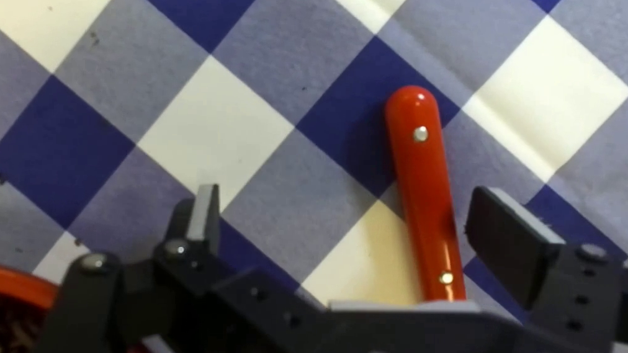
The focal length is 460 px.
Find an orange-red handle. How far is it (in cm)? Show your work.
Position in the image: (412, 107)
Opposite edges: (400, 198), (449, 190)
Apparent span = √((449 - 400)² + (198 - 190)²) = 50 px
Actual span ≈ 1.6 cm
Distance from the camera = focal length · actual span / apparent span = 460 · 1.6 / 50 = 14.7 cm
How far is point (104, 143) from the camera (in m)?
0.169
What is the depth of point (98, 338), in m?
0.083
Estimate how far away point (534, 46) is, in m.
0.158
